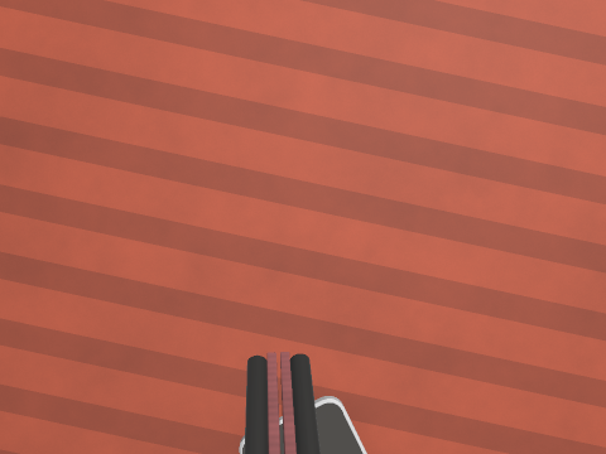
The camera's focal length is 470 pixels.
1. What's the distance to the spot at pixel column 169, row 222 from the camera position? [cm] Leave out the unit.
30.7
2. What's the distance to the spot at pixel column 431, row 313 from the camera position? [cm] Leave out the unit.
31.9
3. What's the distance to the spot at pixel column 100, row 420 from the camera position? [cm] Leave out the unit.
30.9
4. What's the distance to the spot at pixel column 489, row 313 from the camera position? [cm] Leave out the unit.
32.2
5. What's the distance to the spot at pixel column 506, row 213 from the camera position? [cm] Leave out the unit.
32.0
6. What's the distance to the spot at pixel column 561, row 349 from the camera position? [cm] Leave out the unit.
32.5
